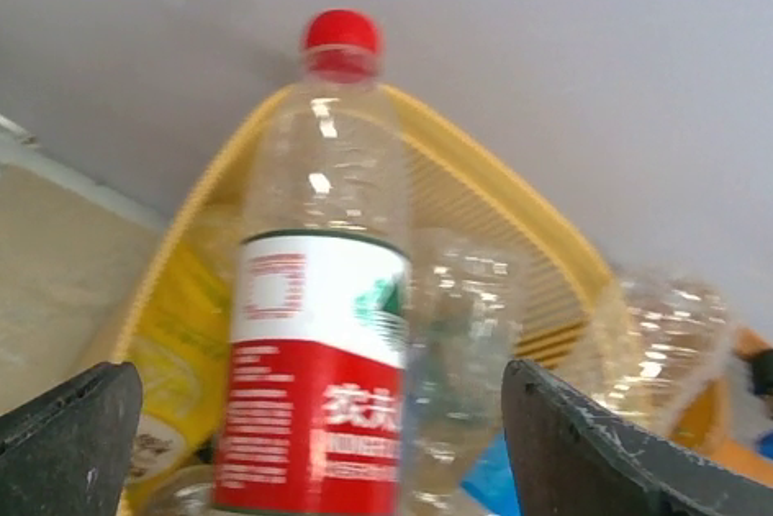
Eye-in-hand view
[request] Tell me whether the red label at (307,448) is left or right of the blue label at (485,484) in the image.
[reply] left
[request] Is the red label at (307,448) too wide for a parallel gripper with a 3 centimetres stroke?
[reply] yes
